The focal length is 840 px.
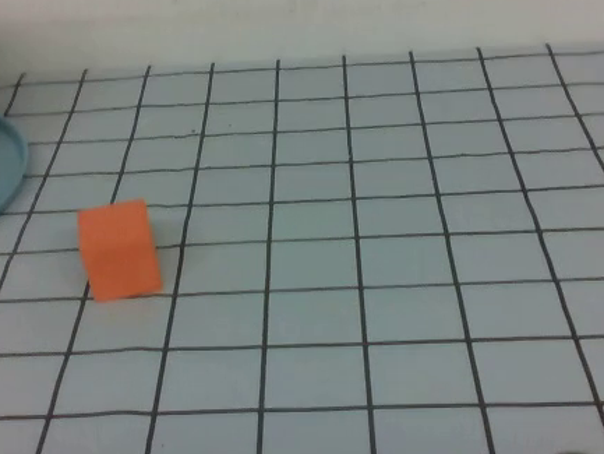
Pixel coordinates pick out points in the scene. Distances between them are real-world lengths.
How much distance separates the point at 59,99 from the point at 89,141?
0.066 meters

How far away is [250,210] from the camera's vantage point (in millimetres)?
493

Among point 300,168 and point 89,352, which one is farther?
point 300,168

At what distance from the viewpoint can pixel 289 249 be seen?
0.463 m

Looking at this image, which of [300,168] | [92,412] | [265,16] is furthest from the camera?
[265,16]

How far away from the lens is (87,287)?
44.4 cm

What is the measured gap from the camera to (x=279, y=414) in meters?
0.370

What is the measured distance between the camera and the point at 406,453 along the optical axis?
0.352 metres

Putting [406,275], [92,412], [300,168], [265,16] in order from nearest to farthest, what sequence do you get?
[92,412], [406,275], [300,168], [265,16]

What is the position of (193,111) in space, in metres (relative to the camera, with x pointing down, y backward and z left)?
(-0.080, -0.584, 0.075)

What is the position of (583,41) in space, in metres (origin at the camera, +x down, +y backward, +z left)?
(-0.134, -0.637, -0.203)

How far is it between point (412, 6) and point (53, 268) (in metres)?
0.324

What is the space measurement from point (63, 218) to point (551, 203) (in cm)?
28.1

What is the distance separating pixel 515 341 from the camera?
40.2 centimetres

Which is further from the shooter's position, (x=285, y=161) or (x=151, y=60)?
(x=151, y=60)

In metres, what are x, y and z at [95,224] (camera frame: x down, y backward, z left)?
(-0.002, -0.426, 0.105)

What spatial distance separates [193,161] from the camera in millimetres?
535

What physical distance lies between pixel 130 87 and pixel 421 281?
288 mm

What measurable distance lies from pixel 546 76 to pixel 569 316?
23.9cm

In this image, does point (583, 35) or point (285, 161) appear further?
point (583, 35)

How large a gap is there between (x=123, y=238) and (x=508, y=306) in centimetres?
19.4

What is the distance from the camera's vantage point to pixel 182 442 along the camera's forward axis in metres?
0.360

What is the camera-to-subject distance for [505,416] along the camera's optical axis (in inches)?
14.41
